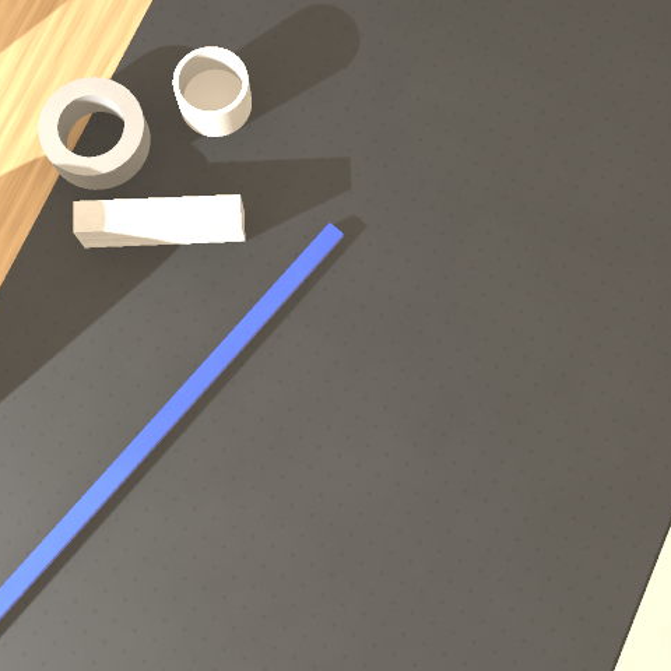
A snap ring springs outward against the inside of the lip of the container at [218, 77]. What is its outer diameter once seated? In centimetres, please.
3.1
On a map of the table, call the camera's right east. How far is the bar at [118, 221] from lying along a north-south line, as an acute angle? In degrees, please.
87
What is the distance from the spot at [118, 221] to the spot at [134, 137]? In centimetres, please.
4.4
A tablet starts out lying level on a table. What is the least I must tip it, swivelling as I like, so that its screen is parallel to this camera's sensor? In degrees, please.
13
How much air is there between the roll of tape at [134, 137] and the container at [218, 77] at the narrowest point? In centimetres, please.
1.8
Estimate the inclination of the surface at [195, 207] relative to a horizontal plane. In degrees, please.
0
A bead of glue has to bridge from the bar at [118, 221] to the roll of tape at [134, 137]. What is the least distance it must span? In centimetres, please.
1.4
